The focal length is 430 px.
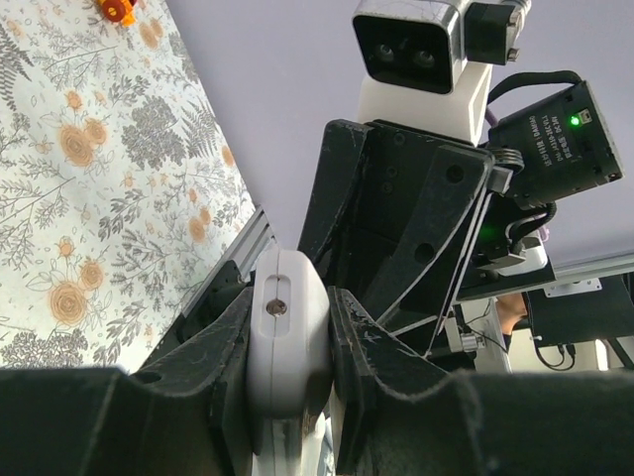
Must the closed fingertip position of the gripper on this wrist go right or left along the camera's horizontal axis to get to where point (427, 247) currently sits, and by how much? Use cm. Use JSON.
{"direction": "right", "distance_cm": 5.1}

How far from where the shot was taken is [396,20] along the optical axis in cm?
16.4

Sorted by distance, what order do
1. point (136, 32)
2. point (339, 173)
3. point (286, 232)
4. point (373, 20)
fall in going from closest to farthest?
point (373, 20) < point (339, 173) < point (136, 32) < point (286, 232)

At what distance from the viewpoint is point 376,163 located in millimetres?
201

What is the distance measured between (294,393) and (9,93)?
0.440 m

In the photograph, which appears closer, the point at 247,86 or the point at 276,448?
the point at 276,448

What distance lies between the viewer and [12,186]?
14.45 inches

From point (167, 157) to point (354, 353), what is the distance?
585mm

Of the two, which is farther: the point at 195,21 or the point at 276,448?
the point at 195,21

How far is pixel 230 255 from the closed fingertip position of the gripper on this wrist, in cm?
58.3

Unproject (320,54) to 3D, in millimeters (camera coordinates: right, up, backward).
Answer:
(6, 319, -742)

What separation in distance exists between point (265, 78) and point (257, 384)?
0.756m

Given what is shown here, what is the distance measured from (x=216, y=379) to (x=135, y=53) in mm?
643

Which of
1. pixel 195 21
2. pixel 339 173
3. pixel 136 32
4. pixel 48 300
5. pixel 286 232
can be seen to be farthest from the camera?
pixel 286 232

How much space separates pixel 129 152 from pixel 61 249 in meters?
0.178

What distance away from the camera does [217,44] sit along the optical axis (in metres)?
0.760

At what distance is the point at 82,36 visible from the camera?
0.501m

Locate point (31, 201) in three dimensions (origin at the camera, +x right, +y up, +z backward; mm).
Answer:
(-263, 33, -382)

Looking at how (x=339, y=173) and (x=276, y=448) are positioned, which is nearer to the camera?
(x=276, y=448)

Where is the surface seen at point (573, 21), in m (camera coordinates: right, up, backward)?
(0.398, 0.336, -0.669)

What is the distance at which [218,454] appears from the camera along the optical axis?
0.071 m

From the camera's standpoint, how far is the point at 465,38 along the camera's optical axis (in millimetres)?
168

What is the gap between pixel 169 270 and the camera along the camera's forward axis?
55.2cm

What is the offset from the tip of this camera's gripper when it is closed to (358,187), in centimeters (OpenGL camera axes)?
(2.5, 4.4, -5.5)

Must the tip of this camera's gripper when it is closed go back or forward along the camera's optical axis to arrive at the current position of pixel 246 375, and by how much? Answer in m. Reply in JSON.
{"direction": "back", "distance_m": 0.052}

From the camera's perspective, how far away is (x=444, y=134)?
0.194m

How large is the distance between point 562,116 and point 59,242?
0.421 m
